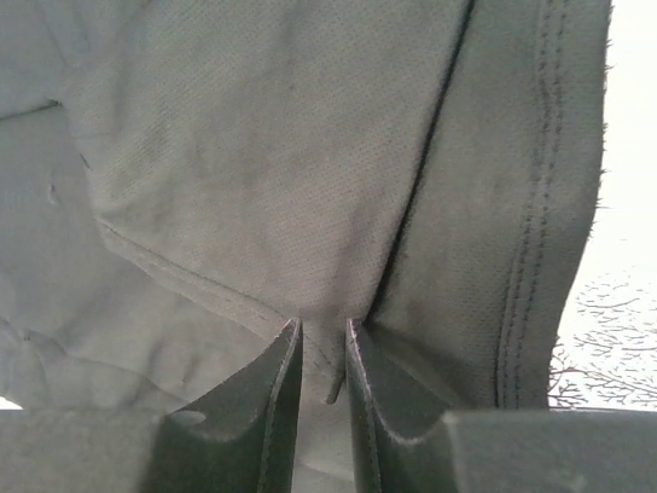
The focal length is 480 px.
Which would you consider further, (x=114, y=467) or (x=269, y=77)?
(x=269, y=77)

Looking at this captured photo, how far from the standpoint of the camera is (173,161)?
0.618 feet

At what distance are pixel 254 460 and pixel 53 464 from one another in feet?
0.124

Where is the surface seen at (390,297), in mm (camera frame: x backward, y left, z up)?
(-153, -20, -17)

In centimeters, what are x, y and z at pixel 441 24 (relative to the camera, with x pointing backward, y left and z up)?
(-11.9, -2.8, 5.5)

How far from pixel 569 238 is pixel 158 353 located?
0.205 metres

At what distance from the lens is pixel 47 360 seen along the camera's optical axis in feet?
1.125

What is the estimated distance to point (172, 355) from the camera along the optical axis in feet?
0.784

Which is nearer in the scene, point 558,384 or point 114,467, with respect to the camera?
point 114,467

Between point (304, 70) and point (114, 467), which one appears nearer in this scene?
point (114, 467)

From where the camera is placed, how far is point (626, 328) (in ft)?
0.377

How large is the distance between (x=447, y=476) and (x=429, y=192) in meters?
0.102

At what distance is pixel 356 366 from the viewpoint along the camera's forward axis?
0.384ft

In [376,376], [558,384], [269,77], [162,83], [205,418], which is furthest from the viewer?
[162,83]

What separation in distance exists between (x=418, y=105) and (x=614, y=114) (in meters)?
0.046

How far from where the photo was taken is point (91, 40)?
0.200 m

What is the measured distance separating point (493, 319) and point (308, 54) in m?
0.094

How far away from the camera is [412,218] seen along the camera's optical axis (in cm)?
14.1

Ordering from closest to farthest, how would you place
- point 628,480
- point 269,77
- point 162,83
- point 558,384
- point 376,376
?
point 628,480 < point 376,376 < point 558,384 < point 269,77 < point 162,83

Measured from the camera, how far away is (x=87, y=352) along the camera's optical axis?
0.295 metres

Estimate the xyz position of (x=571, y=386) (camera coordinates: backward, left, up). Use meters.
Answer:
(-0.127, -0.066, -0.038)

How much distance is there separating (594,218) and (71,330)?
0.300 metres

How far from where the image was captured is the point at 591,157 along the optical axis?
0.355ft
